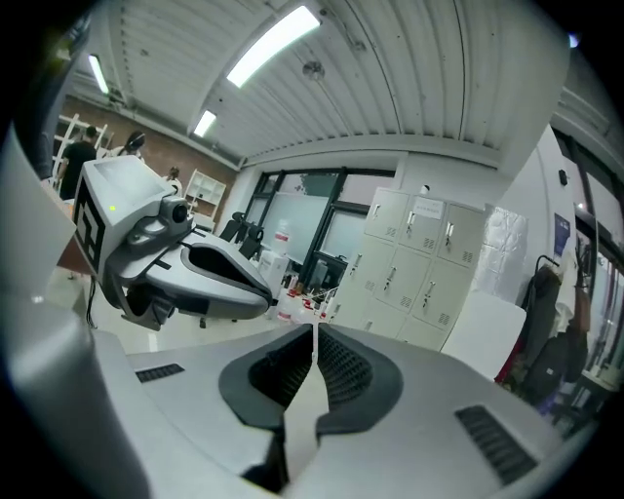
**How far from the surface at <322, 163> is the surface at <355, 318>? Answer in m.**
It comes to 2.71 metres.

**What's the depth of the surface at <260, 187> in this frame? Answer in m.**
4.10 metres, roughly.

**What's the camera depth reading for the surface at <187, 337>? Answer in m.**
1.02 metres or so.

**From this vantage point, how far off is the surface at <340, 199>? Answer in m.**
About 2.43 metres from the camera.

